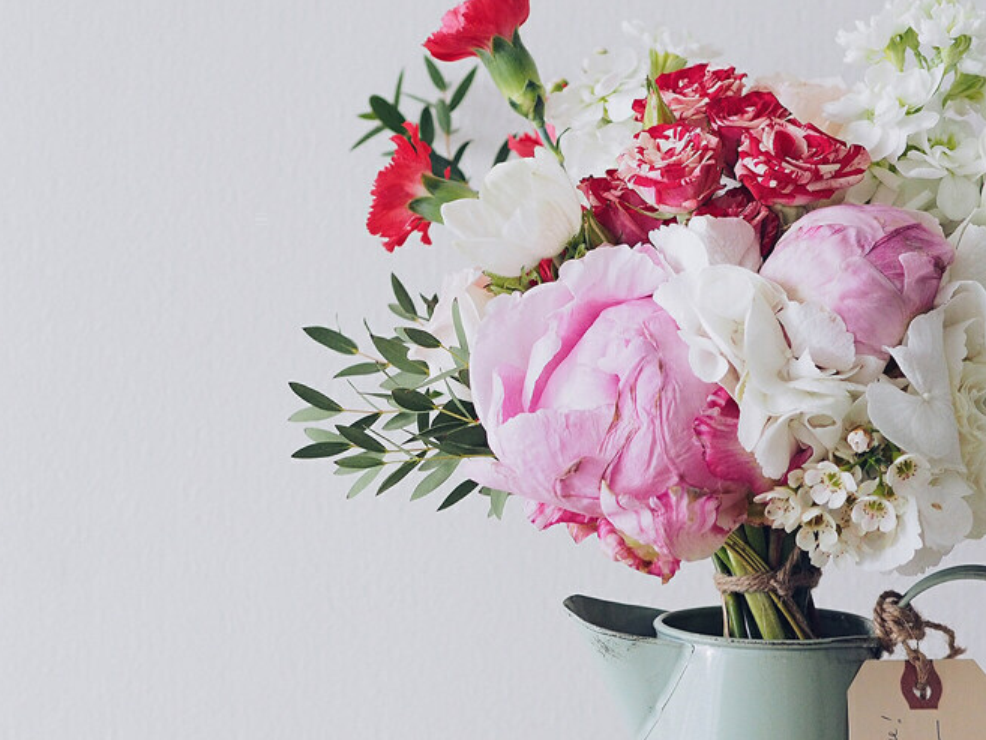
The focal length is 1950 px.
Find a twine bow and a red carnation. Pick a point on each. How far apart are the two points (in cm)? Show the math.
Twine bow: at (772, 580), depth: about 70.2 cm
Red carnation: at (796, 162), depth: about 65.0 cm
Offset in the image plane: about 13.9 cm
Depth offset = 70.2 - 65.0 = 5.2 cm
Total distance = sqrt(offset in the image plane^2 + depth offset^2) = sqrt(13.9^2 + 5.2^2) = 14.8 cm
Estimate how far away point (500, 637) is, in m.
0.945
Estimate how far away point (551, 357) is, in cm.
64.8
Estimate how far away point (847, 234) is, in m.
0.637
